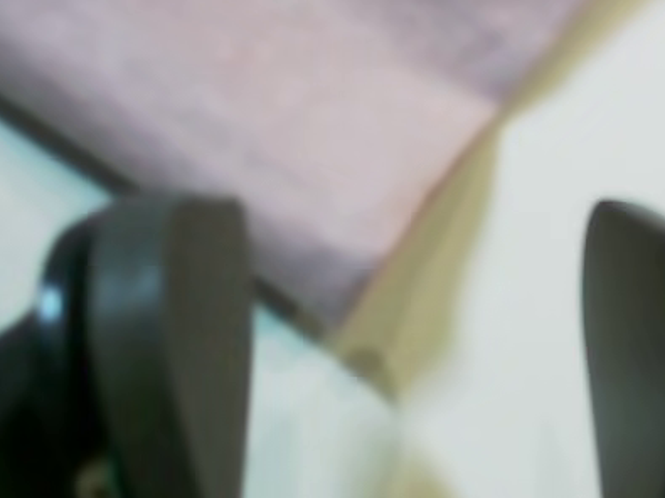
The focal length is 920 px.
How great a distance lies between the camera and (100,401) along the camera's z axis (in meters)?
0.084

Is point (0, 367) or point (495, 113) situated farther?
point (495, 113)

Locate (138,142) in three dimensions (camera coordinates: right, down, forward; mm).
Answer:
(-30, -16, 149)

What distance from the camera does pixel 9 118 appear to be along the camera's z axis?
15.9cm

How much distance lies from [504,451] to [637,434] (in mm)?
66

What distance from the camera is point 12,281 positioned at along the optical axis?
15.8cm

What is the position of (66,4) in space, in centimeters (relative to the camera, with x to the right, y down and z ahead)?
(-4.1, -3.7, 15.1)

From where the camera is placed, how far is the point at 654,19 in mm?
154

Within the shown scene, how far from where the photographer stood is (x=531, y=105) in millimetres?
156

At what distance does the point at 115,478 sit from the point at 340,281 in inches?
2.59

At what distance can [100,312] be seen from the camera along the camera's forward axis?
82 millimetres

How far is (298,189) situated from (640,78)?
6.0 cm

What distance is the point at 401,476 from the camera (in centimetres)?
15.6

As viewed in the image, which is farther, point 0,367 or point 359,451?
point 359,451

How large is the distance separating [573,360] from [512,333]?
0.46 inches

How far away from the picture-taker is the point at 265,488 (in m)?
0.156

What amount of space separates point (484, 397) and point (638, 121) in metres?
0.054

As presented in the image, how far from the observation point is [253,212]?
0.148 meters

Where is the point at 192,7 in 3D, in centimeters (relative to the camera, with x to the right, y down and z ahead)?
(-2.1, -3.8, 15.2)

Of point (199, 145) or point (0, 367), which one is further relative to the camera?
point (199, 145)

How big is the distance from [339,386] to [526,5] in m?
0.070
